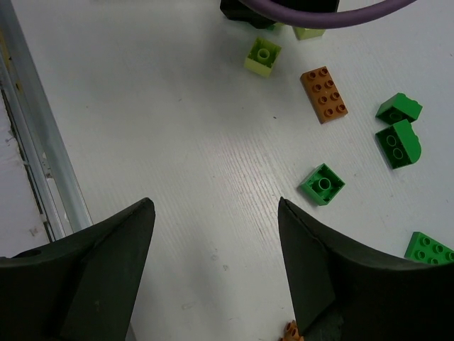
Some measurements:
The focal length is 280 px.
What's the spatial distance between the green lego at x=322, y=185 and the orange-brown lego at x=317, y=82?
12.3 centimetres
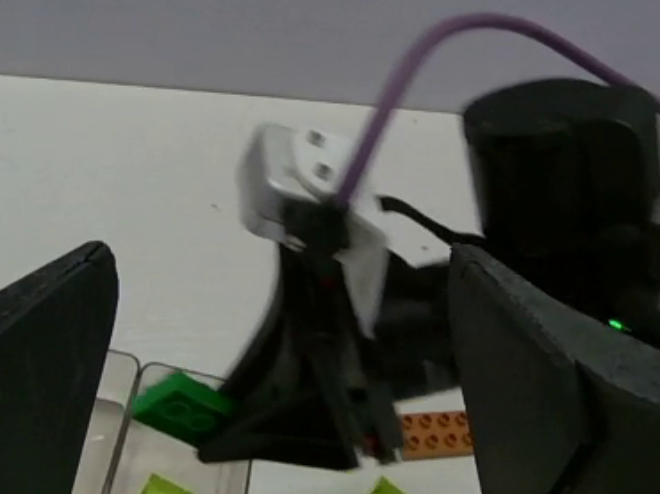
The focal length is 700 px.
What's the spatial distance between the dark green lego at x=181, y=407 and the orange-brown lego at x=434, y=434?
26.5 centimetres
